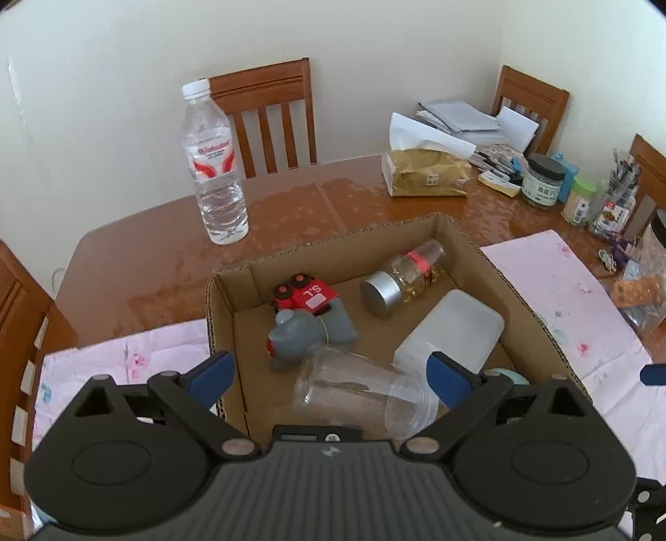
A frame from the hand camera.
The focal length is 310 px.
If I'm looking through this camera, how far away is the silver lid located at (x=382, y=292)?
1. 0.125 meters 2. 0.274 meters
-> 2
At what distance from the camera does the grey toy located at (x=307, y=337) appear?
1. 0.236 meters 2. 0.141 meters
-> 1
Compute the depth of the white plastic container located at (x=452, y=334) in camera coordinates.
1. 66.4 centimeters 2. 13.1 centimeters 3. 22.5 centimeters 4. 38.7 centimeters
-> 3
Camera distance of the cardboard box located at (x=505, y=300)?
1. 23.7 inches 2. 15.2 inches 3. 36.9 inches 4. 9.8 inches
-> 4
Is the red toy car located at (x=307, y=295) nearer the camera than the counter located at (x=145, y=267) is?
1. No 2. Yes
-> 2
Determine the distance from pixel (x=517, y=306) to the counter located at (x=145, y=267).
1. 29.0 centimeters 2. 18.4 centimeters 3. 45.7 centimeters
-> 3
